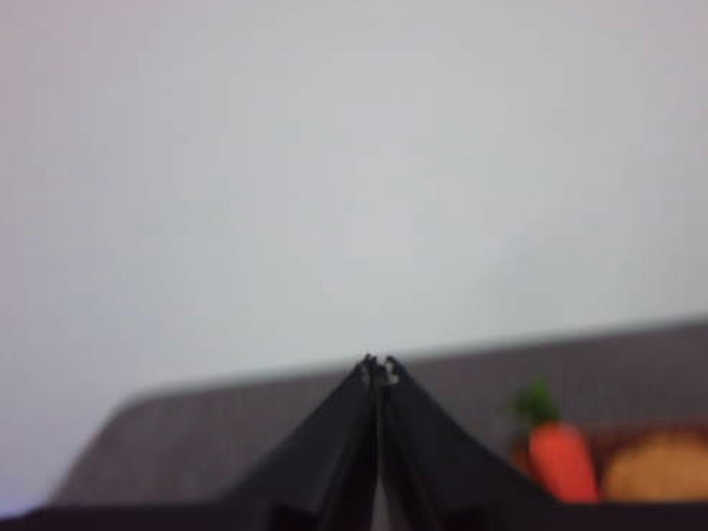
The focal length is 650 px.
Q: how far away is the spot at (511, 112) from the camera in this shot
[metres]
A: The camera is 0.765 metres from the spot at (511, 112).
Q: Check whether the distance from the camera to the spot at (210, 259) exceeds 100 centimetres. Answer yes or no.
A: No.
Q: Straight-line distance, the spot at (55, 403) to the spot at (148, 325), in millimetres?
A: Somewhere around 168 millimetres.
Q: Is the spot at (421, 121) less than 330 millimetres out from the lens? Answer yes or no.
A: No.
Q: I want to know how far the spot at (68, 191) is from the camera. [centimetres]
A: Roughly 79.4 centimetres.
